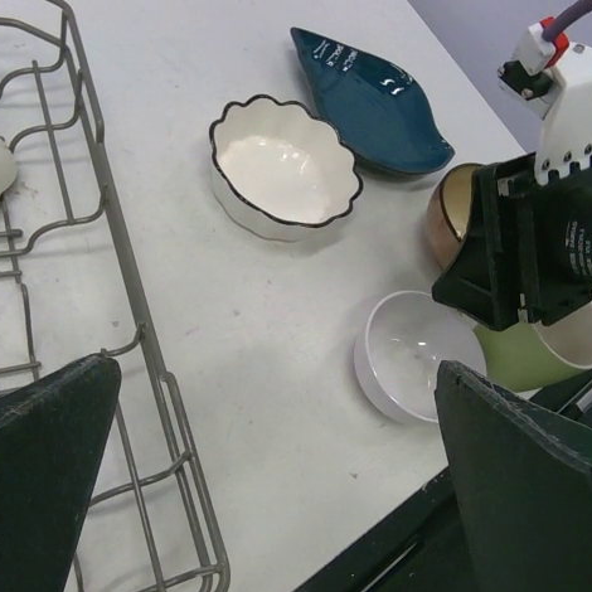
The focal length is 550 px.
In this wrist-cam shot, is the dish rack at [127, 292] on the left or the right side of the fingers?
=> I'd say left.
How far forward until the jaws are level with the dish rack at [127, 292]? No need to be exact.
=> It's 0.18 metres.
